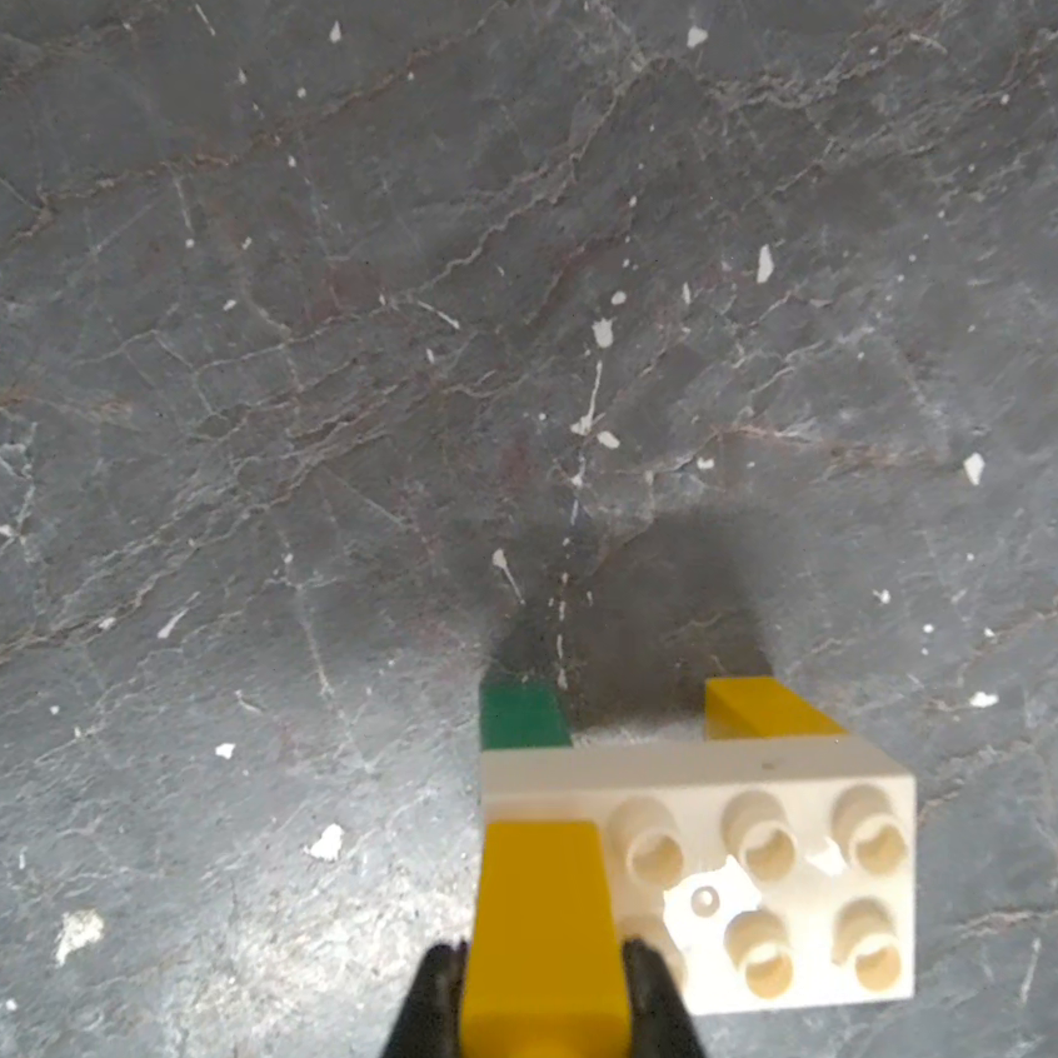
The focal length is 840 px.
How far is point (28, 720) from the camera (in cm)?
16.5
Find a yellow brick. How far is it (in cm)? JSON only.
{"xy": [547, 1022], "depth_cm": 7.5}
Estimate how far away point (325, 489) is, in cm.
16.9
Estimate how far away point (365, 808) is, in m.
0.173
